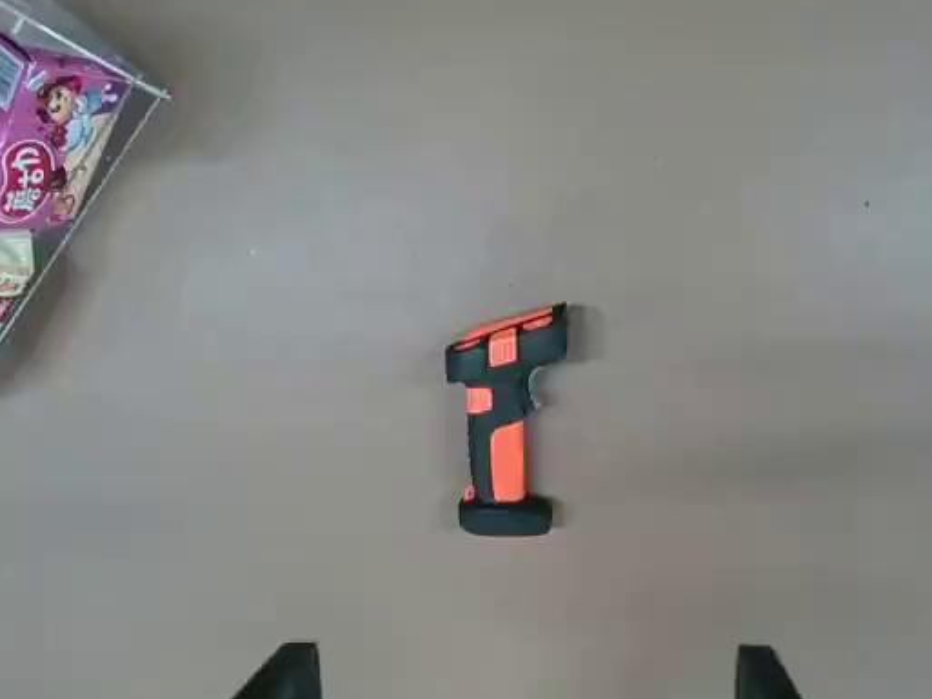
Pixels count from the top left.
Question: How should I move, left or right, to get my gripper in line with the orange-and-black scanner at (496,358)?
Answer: left

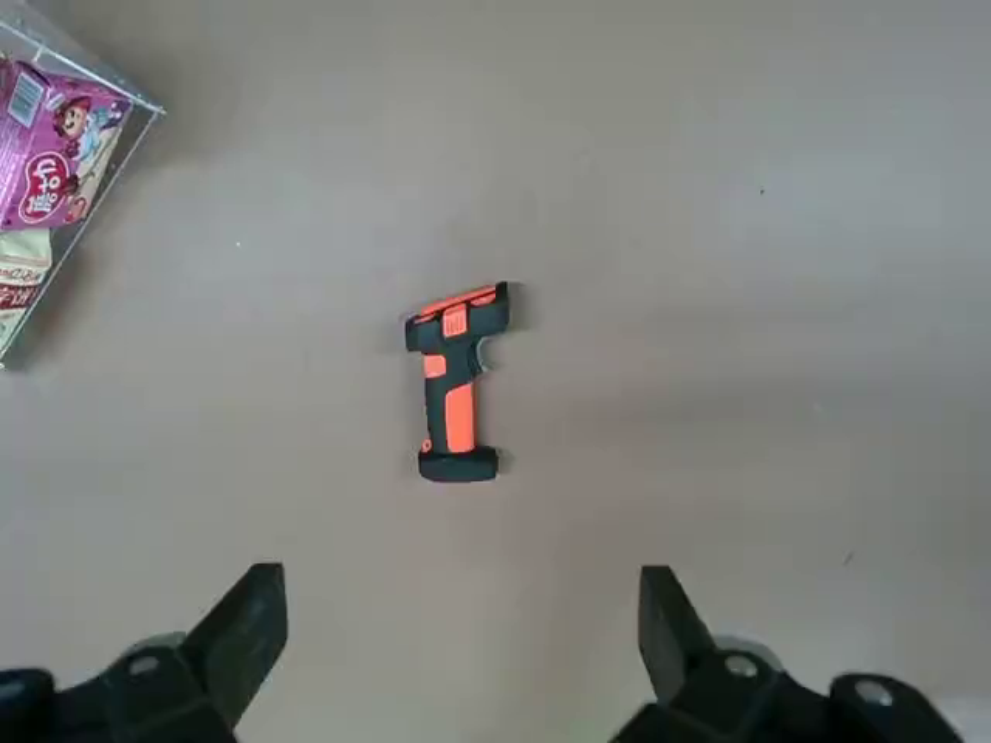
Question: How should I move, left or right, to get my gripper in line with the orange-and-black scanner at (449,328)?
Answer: left

